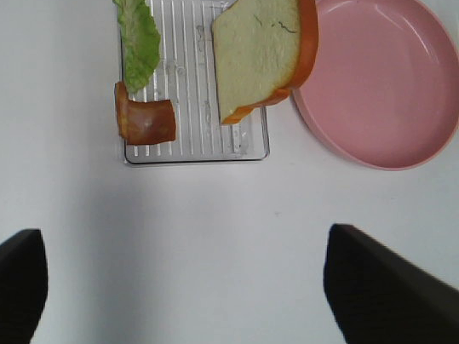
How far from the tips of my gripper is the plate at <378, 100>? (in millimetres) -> 423
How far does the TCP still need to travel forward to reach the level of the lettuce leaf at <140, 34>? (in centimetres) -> 30.3
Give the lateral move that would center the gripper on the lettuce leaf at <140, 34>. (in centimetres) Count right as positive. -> -3.7
